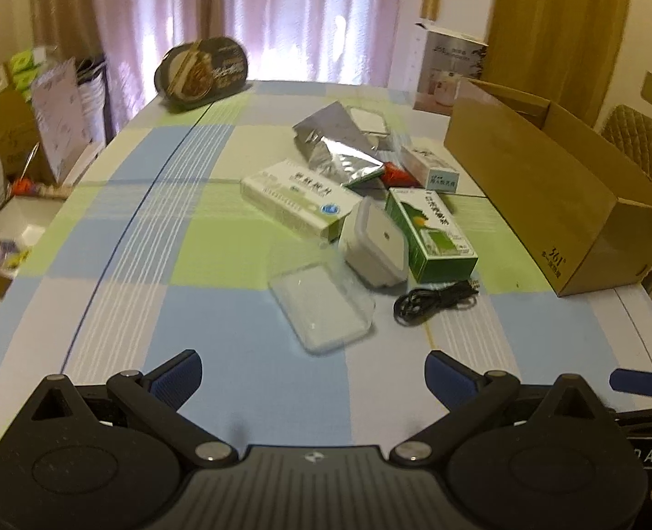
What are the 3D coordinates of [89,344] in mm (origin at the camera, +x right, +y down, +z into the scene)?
(-189, 63, 222)

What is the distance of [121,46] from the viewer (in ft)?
3.801

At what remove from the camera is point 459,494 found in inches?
1.79

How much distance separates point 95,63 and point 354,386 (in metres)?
1.641

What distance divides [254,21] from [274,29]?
0.102 m

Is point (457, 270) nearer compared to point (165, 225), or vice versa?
point (457, 270)

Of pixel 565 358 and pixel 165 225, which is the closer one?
pixel 565 358

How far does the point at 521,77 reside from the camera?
71.5cm

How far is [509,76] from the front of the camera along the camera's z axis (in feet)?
2.350

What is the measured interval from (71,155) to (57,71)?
0.346 metres

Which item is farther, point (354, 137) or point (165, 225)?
point (354, 137)

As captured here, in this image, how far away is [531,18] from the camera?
23.12 inches

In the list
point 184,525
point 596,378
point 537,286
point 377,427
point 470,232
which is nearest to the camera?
point 184,525

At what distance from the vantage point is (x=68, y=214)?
13.06 inches

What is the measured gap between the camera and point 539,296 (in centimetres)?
31.0

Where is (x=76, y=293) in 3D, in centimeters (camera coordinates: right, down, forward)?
(-23.0, 2.6, 25.4)

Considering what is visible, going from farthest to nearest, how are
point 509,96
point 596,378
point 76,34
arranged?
point 76,34 → point 509,96 → point 596,378

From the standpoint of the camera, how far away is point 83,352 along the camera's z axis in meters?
0.215

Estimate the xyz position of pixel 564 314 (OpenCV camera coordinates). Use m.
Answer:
(0.252, 0.051, 0.294)

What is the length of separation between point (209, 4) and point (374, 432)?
5.278ft

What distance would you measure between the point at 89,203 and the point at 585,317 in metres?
0.597

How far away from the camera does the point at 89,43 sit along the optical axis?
111.0 centimetres

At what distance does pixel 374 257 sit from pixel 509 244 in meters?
0.207
